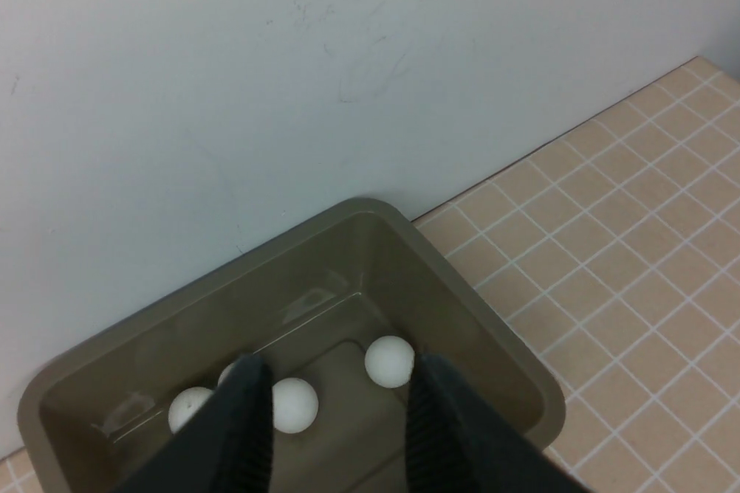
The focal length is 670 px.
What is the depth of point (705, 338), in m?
0.57
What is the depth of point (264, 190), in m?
0.46
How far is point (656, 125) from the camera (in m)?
0.71
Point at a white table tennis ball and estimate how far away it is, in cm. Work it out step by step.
Position in the image: (388, 359)
Endpoints: (382, 386), (395, 336)
Apparent size = sqrt((395 - 382)^2 + (386 - 336)^2) = 52 px
Physical size: about 3.9 cm
Distance = focal length * physical size / apparent size = 670 * 3.9 / 52 = 50.2 cm
